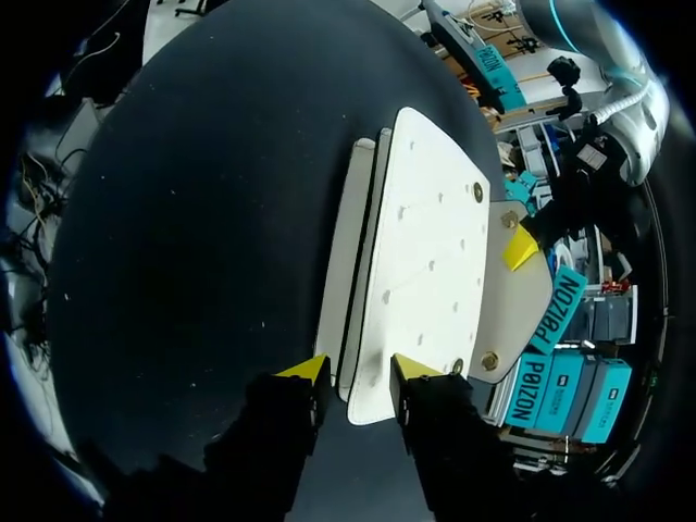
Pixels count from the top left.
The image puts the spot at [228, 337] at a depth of 11.6 centimetres.
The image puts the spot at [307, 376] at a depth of 8.7 centimetres.
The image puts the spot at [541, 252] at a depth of 16.2 centimetres.
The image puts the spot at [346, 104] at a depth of 17.6 centimetres.
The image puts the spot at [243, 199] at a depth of 12.4 centimetres.
